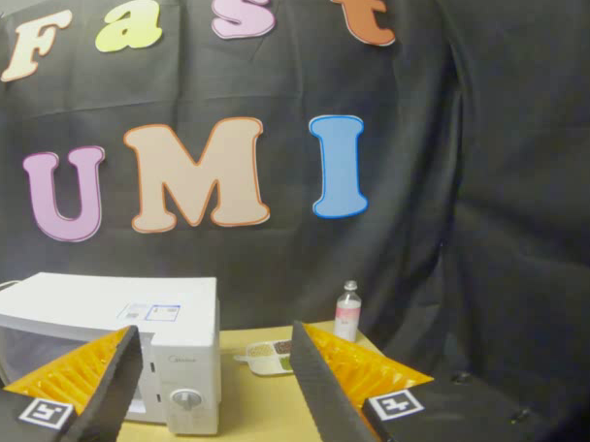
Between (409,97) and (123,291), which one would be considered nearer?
(123,291)

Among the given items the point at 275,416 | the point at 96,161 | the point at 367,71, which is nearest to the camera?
the point at 275,416

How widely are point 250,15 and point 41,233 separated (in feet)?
3.18

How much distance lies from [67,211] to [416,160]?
3.342 feet

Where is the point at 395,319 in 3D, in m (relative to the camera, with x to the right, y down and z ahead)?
(0.361, 0.375, 0.975)

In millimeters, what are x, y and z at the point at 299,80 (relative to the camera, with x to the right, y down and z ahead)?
(33, -430, 775)

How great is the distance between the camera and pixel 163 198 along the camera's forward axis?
74.4cm

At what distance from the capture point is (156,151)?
72.2cm

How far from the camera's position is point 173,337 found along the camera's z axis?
0.35 m

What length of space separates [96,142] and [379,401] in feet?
2.86

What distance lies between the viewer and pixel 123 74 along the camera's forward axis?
672 millimetres

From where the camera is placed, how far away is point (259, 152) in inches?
30.77

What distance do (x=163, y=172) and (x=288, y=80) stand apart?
44.3 cm

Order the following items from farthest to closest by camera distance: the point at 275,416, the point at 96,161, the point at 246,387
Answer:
the point at 96,161
the point at 246,387
the point at 275,416

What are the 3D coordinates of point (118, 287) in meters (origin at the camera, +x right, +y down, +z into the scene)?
(-0.330, 0.155, 0.515)

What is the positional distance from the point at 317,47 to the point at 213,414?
99.6 centimetres

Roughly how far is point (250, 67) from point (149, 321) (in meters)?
0.74

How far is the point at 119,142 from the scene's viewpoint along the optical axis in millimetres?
697

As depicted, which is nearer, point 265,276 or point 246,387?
point 246,387

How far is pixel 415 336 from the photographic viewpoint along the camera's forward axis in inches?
38.85

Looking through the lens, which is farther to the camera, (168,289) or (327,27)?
(327,27)

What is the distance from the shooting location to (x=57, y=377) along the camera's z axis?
2.91 inches

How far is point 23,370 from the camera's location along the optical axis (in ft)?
1.17
